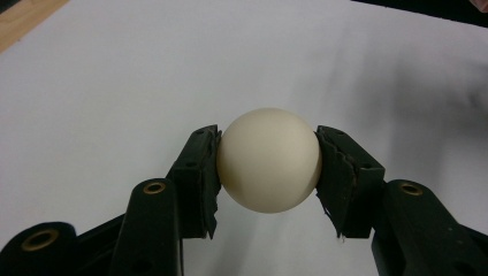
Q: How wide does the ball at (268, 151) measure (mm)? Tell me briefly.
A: Approximately 33mm.
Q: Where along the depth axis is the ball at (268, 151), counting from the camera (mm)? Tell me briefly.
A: 72mm from the camera.
